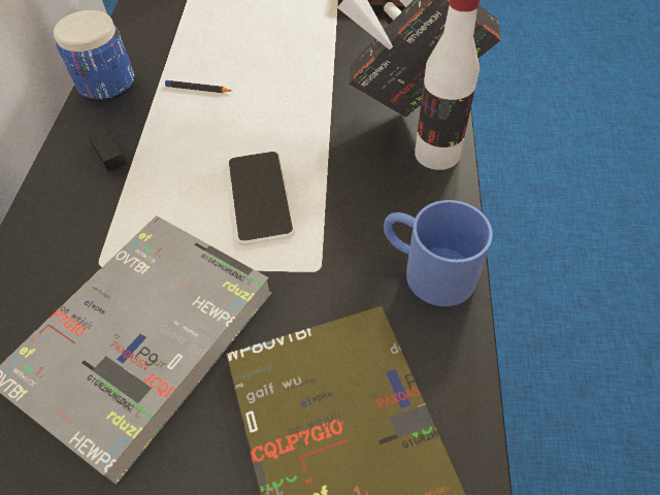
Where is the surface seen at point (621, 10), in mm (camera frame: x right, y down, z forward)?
(1133, -921, 2205)

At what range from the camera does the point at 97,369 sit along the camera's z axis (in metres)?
0.55

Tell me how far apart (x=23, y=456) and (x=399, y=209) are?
1.570 ft

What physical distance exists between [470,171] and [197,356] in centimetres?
41.5

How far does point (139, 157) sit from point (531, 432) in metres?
1.02

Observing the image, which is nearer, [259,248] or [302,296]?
[302,296]

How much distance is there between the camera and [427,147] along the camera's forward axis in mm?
717

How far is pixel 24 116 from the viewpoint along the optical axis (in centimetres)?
113.1

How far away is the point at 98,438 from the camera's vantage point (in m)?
0.51

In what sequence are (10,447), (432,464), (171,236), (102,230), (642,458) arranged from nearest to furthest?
(432,464) < (10,447) < (171,236) < (102,230) < (642,458)

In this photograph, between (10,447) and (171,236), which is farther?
(171,236)

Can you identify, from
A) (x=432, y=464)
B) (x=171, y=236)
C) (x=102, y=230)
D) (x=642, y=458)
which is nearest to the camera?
(x=432, y=464)

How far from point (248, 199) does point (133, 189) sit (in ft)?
0.51

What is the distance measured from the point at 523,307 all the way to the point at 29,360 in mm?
1193

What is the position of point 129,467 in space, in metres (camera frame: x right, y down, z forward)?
(-0.187, 0.205, 0.528)

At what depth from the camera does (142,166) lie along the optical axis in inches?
29.79

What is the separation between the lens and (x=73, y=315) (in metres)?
0.59

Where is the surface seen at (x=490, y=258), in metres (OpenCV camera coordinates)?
(0.436, 0.029, 1.543)

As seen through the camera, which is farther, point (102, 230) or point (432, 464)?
point (102, 230)

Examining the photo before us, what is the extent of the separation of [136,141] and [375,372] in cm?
47.2

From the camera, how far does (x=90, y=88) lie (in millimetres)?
816

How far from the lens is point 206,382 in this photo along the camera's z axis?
57.6cm

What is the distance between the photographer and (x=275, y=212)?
0.69 meters
